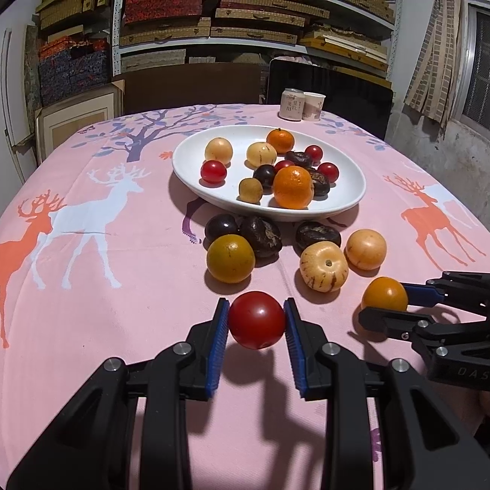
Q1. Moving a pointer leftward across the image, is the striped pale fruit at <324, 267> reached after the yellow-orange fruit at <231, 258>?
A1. No.

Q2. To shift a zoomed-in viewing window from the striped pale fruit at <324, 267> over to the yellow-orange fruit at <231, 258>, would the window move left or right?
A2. Left.

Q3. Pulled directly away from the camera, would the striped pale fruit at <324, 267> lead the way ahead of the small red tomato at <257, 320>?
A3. Yes.

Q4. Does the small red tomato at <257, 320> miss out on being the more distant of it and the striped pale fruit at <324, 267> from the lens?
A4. Yes.

